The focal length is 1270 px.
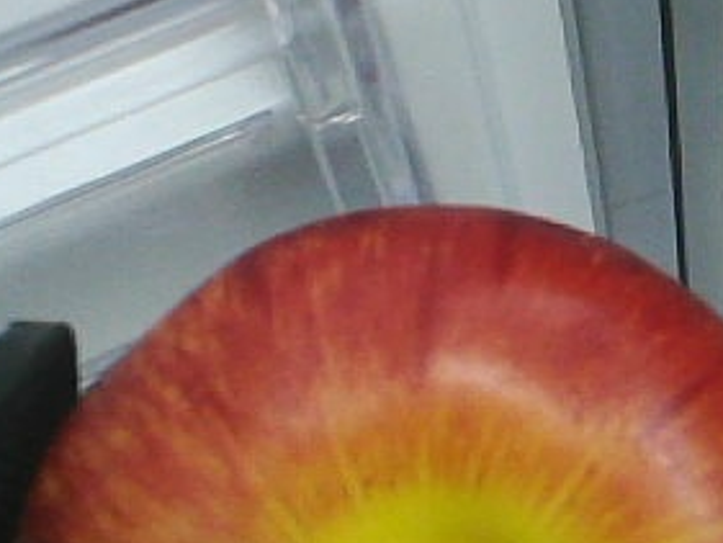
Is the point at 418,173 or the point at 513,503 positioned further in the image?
the point at 418,173

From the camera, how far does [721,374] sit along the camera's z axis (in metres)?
0.099

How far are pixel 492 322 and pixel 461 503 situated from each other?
0.53 inches

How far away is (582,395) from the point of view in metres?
0.096

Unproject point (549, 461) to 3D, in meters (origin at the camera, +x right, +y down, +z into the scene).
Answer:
(0.014, 0.014, 0.095)

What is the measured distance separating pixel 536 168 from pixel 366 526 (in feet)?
0.571

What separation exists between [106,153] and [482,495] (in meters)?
0.150

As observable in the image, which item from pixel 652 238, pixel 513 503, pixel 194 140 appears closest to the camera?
pixel 513 503

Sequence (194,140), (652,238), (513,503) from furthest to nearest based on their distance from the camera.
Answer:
1. (652,238)
2. (194,140)
3. (513,503)

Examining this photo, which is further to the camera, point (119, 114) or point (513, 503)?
point (119, 114)

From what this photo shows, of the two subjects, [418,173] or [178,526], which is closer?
[178,526]

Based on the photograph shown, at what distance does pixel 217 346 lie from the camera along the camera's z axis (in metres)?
0.101

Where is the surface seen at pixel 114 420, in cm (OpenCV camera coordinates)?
(-1.9, 1.1, 10.2)

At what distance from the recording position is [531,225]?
108 millimetres

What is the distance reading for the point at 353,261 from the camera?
0.104 m

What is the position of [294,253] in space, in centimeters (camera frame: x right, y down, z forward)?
(-0.6, -0.2, 10.6)

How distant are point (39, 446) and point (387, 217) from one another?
0.033m

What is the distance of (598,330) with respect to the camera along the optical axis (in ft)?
0.323

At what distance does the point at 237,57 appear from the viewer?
0.758ft

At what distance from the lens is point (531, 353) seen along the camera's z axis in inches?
3.82

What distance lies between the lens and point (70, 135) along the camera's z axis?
0.756ft

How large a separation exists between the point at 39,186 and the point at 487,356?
14.9 centimetres
